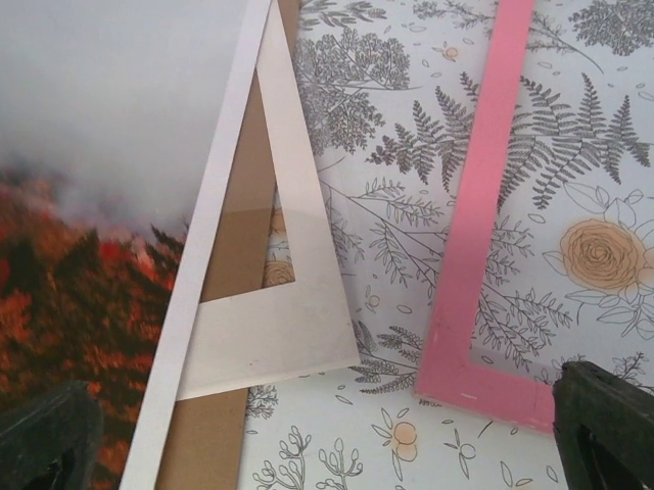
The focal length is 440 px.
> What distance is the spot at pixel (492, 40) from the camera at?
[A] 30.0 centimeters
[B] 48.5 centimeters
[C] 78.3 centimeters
[A] 30.0 centimeters
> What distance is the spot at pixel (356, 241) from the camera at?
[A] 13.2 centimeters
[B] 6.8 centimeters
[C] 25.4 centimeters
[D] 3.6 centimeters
[C] 25.4 centimeters
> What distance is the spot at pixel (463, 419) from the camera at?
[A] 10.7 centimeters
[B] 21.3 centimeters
[B] 21.3 centimeters
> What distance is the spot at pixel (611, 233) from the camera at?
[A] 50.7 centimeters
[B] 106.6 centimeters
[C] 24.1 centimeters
[C] 24.1 centimeters
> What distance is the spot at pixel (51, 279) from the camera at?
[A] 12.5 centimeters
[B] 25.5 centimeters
[B] 25.5 centimeters
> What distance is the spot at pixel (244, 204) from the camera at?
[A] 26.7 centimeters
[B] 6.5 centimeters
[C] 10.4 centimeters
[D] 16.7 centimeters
[A] 26.7 centimeters
